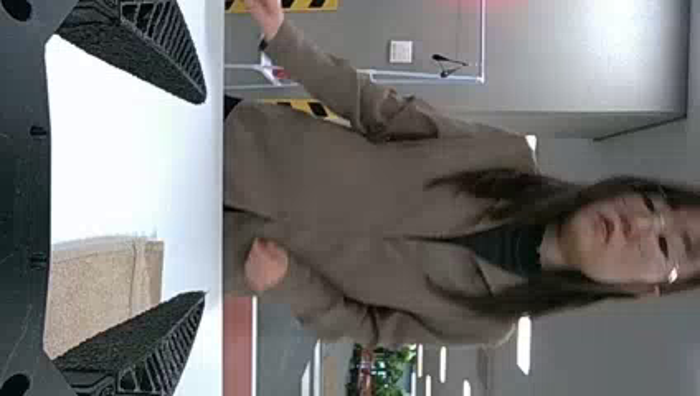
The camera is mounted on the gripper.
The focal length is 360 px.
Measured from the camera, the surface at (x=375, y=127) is 0.7 m away.
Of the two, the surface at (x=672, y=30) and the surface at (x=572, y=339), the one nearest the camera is the surface at (x=672, y=30).
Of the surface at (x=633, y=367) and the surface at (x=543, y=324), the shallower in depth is the surface at (x=633, y=367).
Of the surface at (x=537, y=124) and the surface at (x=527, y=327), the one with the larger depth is the surface at (x=527, y=327).
